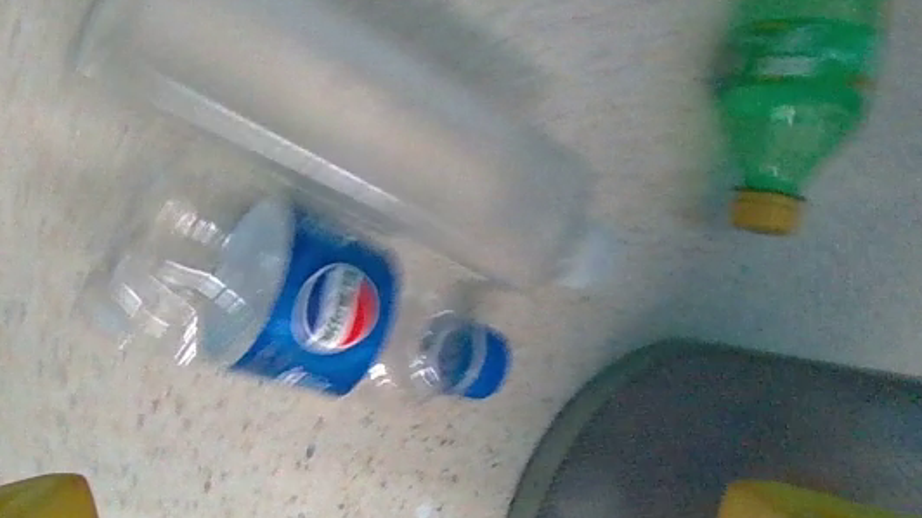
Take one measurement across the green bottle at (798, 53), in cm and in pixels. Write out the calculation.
Actual span ~ 7.1 cm
Edges: (723, 35), (871, 71)
Apparent span = sqrt((871 - 723)**2 + (71 - 35)**2) = 152 px
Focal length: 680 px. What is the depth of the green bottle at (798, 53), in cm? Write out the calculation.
Depth = focal length * actual span / apparent span = 680 * 7.1 / 152 = 31.8 cm
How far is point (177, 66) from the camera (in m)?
0.231
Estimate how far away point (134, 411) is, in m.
0.239
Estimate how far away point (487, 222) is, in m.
0.232
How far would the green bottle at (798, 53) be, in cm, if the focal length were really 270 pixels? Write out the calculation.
Depth = focal length * actual span / apparent span = 270 * 7.1 / 152 = 12.6 cm
